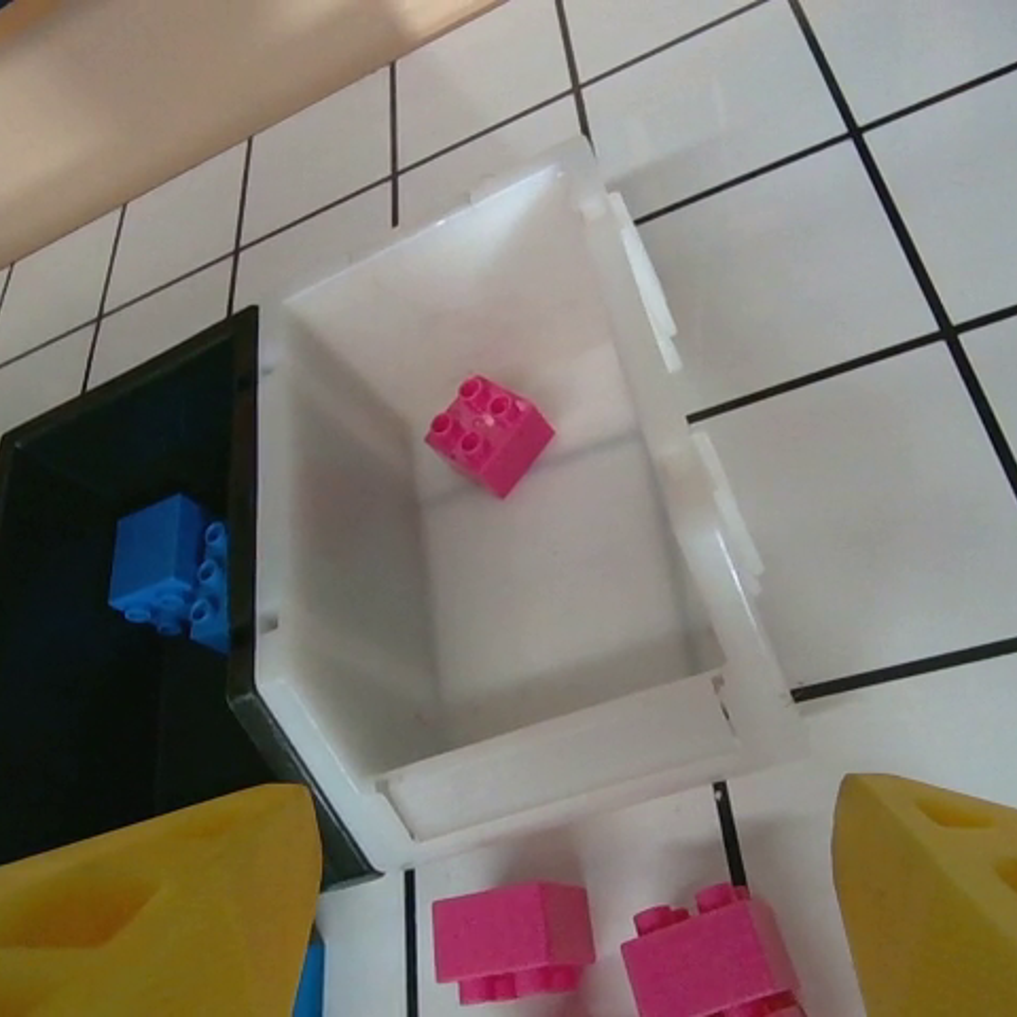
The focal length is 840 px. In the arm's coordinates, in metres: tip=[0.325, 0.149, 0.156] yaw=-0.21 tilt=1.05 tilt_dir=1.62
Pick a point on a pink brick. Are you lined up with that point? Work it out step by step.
Pink brick: at (507, 941)
Spot straight below the gripper: (807, 924)
Offset right in the picture ~ -0.067 m
Offset up in the picture ~ -0.003 m
Picture right, in the arm's axes = (cos(yaw), sin(yaw)) = (cos(-0.21), sin(-0.21)) = (0.978, -0.208)
Picture up, in the arm's axes = (-sin(yaw), cos(yaw)) = (0.208, 0.978)
Move = offset right * picture right + offset up * picture up = -0.067 * (0.978, -0.208) + (-0.003) * (0.208, 0.978) = (-0.066, 0.011) m
New position = tip + move = (0.325, 0.149) + (-0.066, 0.011) = (0.259, 0.160) m
Length of the move = sqrt((-0.066)**2 + 0.011**2) = 0.067 m
Lined up (within 0.02 m)? 0.067 >= 0.02, so no
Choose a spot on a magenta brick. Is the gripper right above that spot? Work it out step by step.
Magenta brick: at (494, 433)
Spot straight below the gripper: (807, 924)
Offset right in the picture ~ -0.077 m
Offset up in the picture ~ 0.154 m
Picture right, in the arm's axes = (cos(yaw), sin(yaw)) = (cos(-0.21), sin(-0.21)) = (0.978, -0.208)
Picture up, in the arm's axes = (-sin(yaw), cos(yaw)) = (0.208, 0.978)
Move = offset right * picture right + offset up * picture up = -0.077 * (0.978, -0.208) + 0.154 * (0.208, 0.978) = (-0.043, 0.167) m
New position = tip + move = (0.325, 0.149) + (-0.043, 0.167) = (0.282, 0.316) m
Length of the move = sqrt((-0.043)**2 + 0.167**2) = 0.172 m
Lined up (within 0.02 m)? 0.172 >= 0.02, so no
